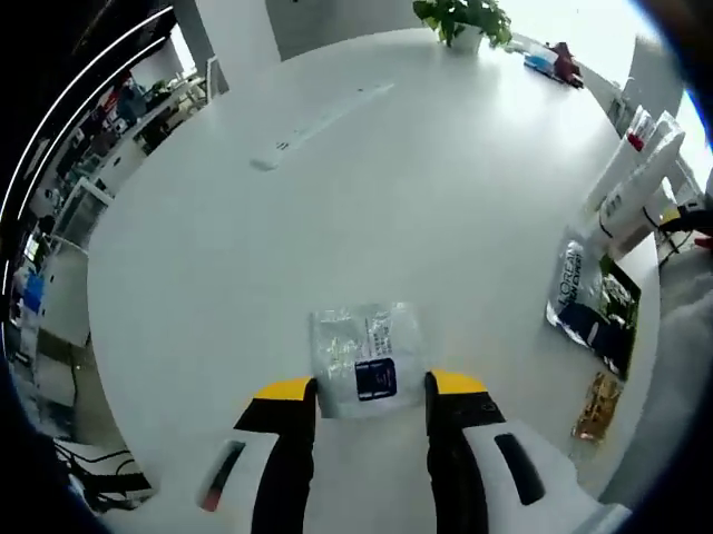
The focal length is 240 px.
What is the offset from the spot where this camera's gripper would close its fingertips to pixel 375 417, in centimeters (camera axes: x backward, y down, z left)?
(-1.5, 5.4, -1.3)

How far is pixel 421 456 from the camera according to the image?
0.12 metres

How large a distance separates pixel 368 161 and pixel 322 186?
5.9 cm

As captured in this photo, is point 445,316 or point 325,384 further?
point 445,316

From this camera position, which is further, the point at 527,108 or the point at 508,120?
the point at 527,108

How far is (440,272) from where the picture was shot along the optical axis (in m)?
0.18

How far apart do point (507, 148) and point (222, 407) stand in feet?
1.41

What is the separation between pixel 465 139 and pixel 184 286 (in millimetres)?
382

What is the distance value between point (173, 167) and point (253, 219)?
34.2 centimetres

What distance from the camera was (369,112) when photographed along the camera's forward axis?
0.989 feet

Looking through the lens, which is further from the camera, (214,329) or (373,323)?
(214,329)

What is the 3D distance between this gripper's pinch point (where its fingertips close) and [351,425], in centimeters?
6.3

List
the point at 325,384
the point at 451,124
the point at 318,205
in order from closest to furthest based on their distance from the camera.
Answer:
the point at 325,384 < the point at 318,205 < the point at 451,124

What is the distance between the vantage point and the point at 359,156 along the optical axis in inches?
9.96

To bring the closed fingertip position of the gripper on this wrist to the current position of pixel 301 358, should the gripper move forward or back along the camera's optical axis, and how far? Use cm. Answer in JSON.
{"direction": "forward", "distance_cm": 4.0}

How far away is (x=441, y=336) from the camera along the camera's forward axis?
0.521 feet

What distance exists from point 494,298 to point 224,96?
879 millimetres

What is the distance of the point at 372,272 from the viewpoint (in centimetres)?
18.8

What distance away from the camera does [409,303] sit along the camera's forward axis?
17.3 cm

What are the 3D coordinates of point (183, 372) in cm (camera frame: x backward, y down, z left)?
(-16.5, 10.3, 17.5)

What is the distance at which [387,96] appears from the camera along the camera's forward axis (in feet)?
1.07

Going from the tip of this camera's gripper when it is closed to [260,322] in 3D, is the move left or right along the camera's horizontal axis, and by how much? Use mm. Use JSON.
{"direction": "left", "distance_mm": 82}

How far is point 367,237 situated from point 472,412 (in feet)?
0.53

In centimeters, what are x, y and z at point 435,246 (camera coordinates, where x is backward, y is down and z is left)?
(-19.1, -1.7, -6.1)

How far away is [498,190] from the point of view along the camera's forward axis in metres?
0.21

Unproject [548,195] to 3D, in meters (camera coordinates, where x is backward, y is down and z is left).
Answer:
(-0.201, -0.084, -0.218)

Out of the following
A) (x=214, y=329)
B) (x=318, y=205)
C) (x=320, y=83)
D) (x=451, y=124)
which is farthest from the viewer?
(x=320, y=83)
